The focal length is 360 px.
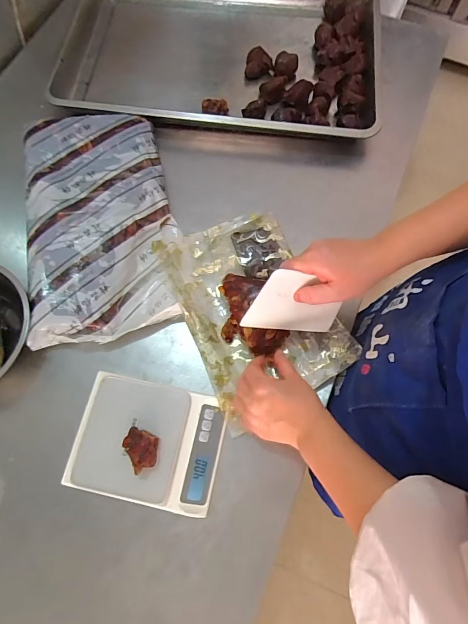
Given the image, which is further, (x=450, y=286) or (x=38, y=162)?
(x=38, y=162)

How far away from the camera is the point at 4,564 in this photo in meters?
0.439

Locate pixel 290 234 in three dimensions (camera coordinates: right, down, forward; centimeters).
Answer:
(9.4, -13.1, 60.1)

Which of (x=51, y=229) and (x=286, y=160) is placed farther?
(x=286, y=160)

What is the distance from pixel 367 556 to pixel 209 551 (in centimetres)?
25.1

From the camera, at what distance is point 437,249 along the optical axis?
1.242 ft

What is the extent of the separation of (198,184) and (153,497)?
0.497 m

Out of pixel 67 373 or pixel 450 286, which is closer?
pixel 450 286

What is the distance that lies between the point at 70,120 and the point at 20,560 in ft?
2.096

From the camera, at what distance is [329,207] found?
62.6 centimetres

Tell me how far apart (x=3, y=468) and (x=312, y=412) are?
416mm

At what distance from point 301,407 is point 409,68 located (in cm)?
73.1

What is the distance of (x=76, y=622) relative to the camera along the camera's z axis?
428 mm

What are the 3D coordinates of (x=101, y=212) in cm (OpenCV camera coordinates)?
(-19.8, -14.9, 53.4)

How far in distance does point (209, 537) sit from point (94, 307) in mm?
340

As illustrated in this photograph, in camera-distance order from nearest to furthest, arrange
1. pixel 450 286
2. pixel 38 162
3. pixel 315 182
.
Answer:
pixel 450 286, pixel 38 162, pixel 315 182

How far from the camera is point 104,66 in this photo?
0.694m

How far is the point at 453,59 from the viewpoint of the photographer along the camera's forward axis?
1.681 m

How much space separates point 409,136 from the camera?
648 mm

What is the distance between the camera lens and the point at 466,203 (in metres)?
0.357

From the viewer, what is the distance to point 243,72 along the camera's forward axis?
0.699 metres

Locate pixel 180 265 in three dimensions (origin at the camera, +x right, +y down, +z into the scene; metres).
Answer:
(-0.083, -0.071, 0.547)

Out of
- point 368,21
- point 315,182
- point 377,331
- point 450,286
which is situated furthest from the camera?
point 368,21
